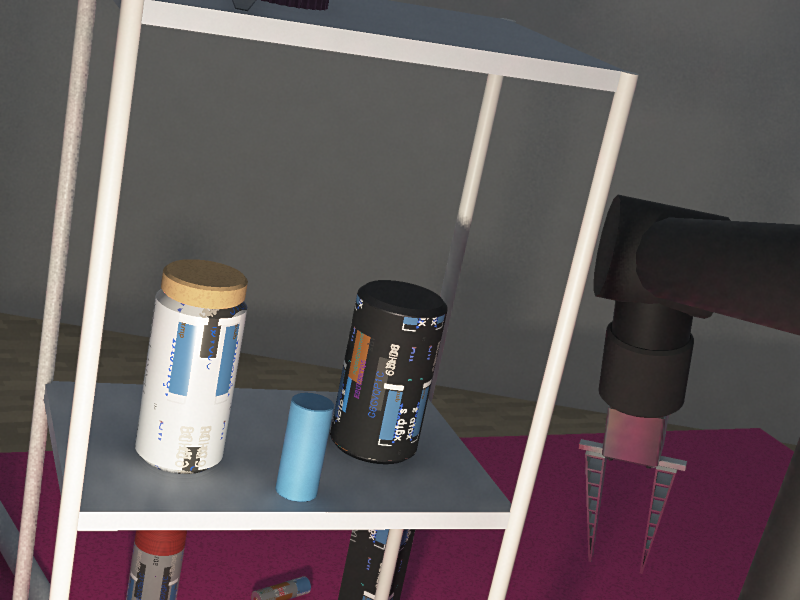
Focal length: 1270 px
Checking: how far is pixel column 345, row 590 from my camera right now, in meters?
1.187
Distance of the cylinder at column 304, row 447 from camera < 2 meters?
yes
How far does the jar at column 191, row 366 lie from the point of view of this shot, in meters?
0.819
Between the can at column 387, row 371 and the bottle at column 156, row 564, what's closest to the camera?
can
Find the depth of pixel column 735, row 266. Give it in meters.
0.784
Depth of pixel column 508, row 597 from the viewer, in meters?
1.414
